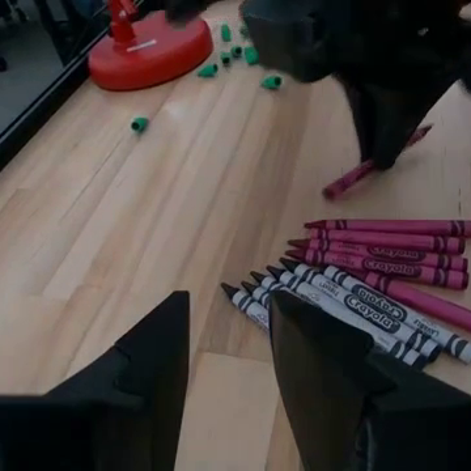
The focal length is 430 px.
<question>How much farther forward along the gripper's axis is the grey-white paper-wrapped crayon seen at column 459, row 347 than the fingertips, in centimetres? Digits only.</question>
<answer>6.1</answer>
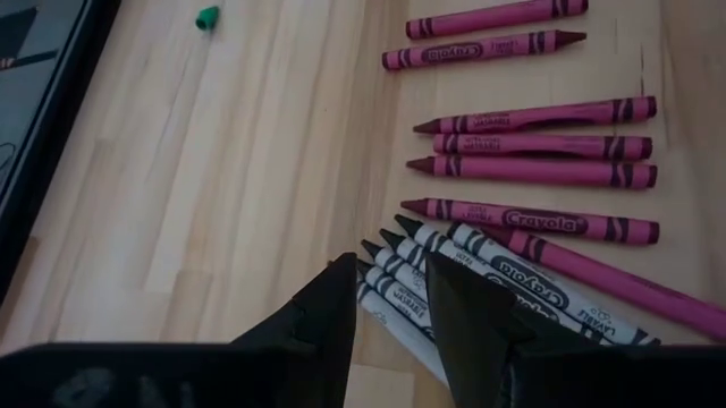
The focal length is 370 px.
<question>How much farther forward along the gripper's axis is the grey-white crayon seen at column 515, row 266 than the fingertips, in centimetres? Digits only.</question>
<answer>2.2</answer>
